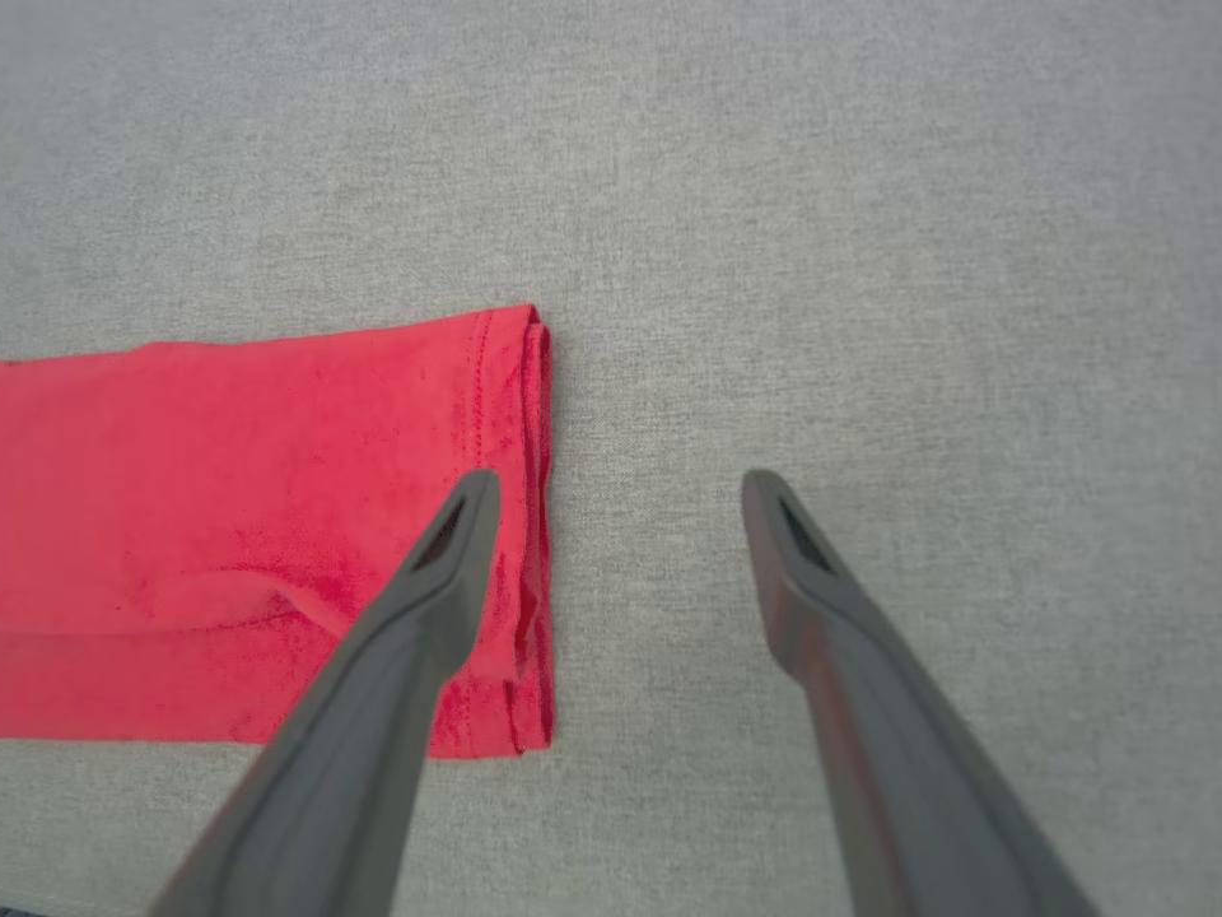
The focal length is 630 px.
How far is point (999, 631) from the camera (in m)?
0.175
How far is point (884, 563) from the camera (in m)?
0.183
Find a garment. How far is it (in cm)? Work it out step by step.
Position in the image: (112, 526)
Opposite edges: (174, 344), (175, 739)
Apparent span = √((175 - 174)² + (739 - 344)²) = 395 px
Actual span ≈ 13.8 cm
Distance from the camera = focal length · actual span / apparent span = 630 · 13.8 / 395 = 22.0 cm
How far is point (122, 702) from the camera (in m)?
0.211
